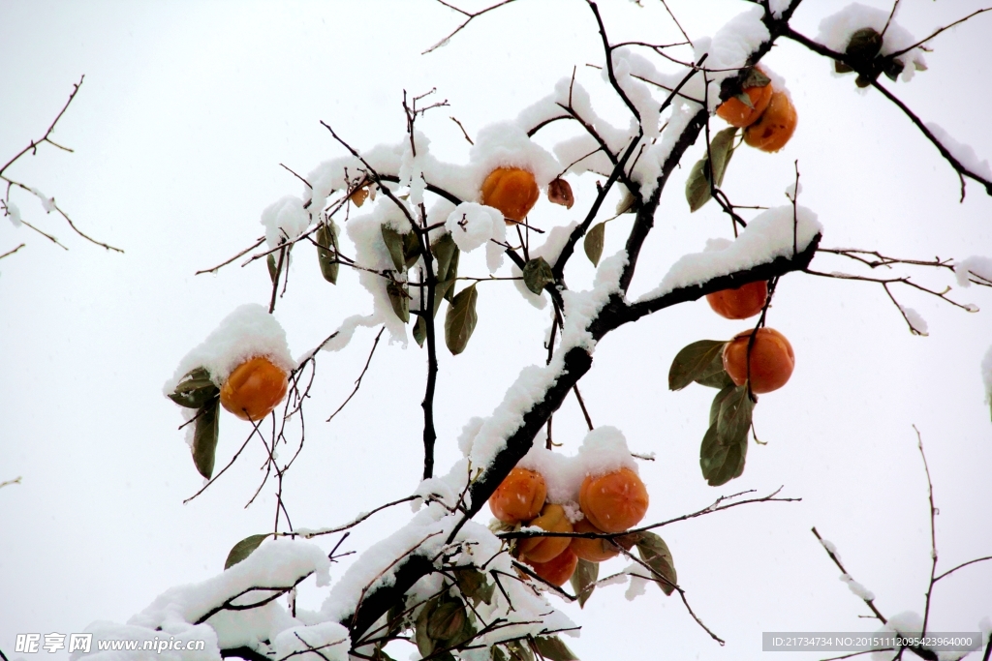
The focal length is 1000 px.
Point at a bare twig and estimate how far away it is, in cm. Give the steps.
Pixel: (845, 572)
Endpoints: (813, 528), (885, 623)
Span in the image = √((885 - 813)² + (623 - 528)²) = 119 px
Real span ≈ 10.4 cm
Depth = focal length × real span / span in the image = 1000 × 10.4 / 119 = 87.4 cm
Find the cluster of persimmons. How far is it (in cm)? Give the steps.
Pixel: (596, 519)
Endpoints: (497, 519), (646, 510)
Span in the image = √((646 - 497)² + (519 - 510)²) = 149 px
Real span ≈ 12.6 cm
Depth = focal length × real span / span in the image = 1000 × 12.6 / 149 = 84.6 cm
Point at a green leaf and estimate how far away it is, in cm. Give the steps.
Pixel: (702, 168)
Endpoints: (690, 210), (732, 126)
Span in the image = √((732 - 690)² + (210 - 126)²) = 94 px
Real span ≈ 9.7 cm
Depth = focal length × real span / span in the image = 1000 × 9.7 / 94 = 103.2 cm
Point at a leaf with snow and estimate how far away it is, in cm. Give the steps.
Pixel: (206, 437)
Endpoints: (202, 475), (211, 400)
Span in the image = √((211 - 202)² + (475 - 400)²) = 76 px
Real span ≈ 6.3 cm
Depth = focal length × real span / span in the image = 1000 × 6.3 / 76 = 82.9 cm
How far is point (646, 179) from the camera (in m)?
0.88
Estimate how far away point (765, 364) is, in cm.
89.9
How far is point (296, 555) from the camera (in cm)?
68.6
